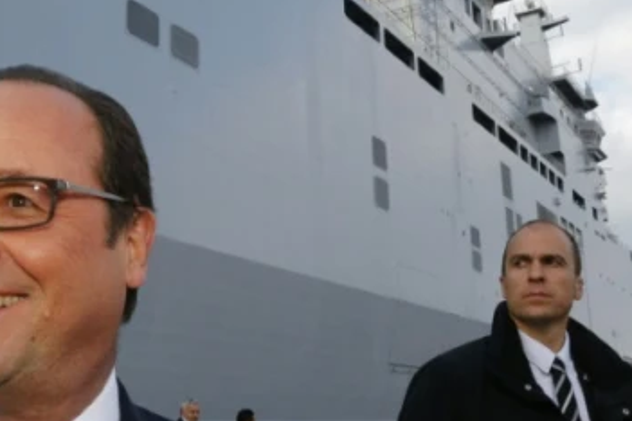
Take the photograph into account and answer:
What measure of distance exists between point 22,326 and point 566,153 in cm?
3333

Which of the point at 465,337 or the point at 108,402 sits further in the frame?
the point at 465,337

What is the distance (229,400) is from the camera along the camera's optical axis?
1233 centimetres

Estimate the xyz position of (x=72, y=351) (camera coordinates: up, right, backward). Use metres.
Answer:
(-0.22, -0.38, -1.27)

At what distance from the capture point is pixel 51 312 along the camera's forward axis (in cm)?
124

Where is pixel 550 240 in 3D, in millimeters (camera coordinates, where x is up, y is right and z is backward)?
(-103, 822, -3037)

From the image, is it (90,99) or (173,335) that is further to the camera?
(173,335)

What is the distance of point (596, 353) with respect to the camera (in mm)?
2945

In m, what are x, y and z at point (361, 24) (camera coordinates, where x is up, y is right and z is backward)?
(4.09, 0.97, -18.25)

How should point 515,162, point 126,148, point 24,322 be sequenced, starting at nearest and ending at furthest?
point 24,322 → point 126,148 → point 515,162

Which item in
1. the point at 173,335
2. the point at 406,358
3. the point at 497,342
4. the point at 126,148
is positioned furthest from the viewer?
the point at 406,358

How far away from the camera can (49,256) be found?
124 cm

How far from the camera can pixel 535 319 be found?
9.53ft

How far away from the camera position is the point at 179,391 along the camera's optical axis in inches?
444

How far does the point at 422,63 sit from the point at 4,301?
779 inches

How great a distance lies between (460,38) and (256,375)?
15.8 metres

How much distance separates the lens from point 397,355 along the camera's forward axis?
17024mm

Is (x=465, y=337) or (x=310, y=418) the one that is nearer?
(x=310, y=418)

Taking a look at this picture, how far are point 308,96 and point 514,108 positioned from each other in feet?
53.9

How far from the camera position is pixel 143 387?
10612mm

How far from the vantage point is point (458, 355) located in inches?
115

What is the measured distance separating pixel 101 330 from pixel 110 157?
0.29m

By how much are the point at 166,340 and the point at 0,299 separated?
32.6 feet
